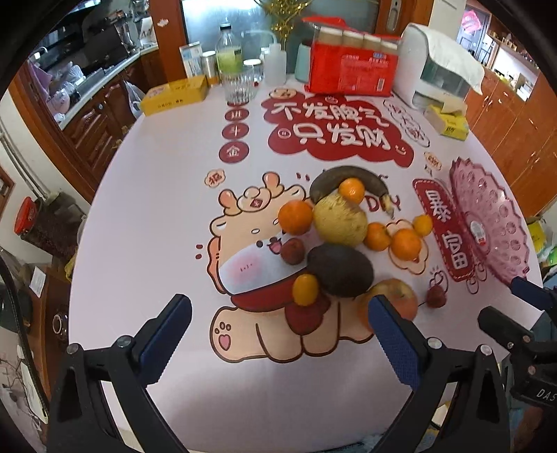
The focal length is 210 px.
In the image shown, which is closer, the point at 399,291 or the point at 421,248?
the point at 399,291

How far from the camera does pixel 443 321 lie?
0.743ft

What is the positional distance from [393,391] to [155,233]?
401mm

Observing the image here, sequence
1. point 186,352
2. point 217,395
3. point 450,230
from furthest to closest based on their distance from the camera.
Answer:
1. point 450,230
2. point 186,352
3. point 217,395

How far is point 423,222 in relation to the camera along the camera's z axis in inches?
10.65

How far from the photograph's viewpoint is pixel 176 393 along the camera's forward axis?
0.190 meters

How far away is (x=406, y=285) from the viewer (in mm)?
211

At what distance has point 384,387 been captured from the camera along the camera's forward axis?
19.4 centimetres

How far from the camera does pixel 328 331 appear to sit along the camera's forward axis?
231 millimetres

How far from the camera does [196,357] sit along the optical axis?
214mm

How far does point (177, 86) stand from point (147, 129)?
15.3 centimetres

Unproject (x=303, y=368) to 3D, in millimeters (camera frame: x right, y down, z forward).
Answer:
(30, 151, 212)

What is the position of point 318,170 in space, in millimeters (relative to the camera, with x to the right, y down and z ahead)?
(69, -110, 341)

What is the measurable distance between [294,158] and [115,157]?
1.378 ft

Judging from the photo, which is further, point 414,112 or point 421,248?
point 414,112

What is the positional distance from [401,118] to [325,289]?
0.521m

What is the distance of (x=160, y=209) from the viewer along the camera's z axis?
306 mm

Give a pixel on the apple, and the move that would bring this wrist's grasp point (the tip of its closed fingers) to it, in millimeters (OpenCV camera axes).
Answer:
[400, 296], offset (133, 30, 68)
